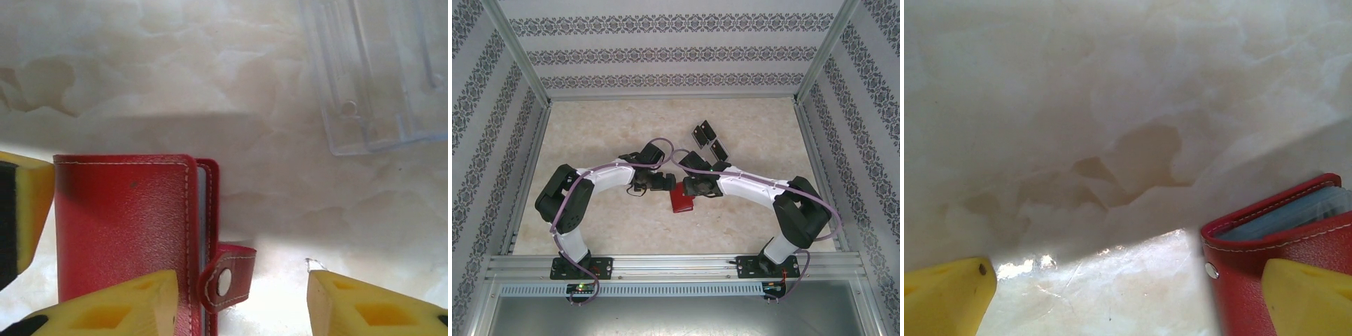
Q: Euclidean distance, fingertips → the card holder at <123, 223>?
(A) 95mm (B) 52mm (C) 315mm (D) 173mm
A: B
